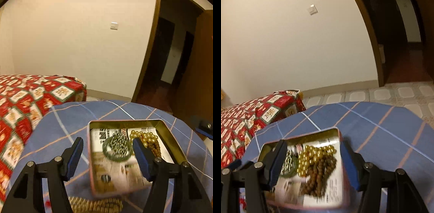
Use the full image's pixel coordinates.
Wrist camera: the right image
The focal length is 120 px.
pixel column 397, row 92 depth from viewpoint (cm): 113
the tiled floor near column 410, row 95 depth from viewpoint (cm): 102
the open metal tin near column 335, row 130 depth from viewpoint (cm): 23
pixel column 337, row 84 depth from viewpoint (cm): 144
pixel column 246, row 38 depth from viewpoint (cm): 114
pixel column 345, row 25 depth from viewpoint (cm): 94
